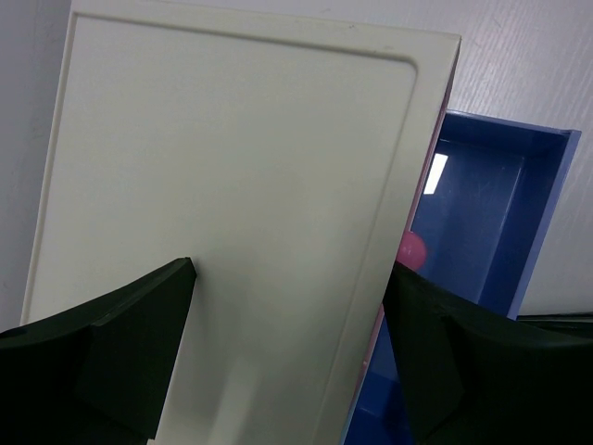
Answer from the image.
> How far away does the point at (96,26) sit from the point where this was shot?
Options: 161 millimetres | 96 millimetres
161 millimetres
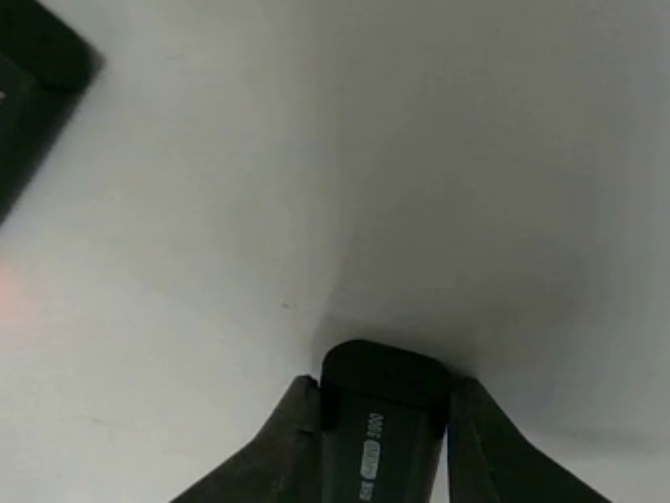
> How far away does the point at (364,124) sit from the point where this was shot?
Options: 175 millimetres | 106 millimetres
106 millimetres
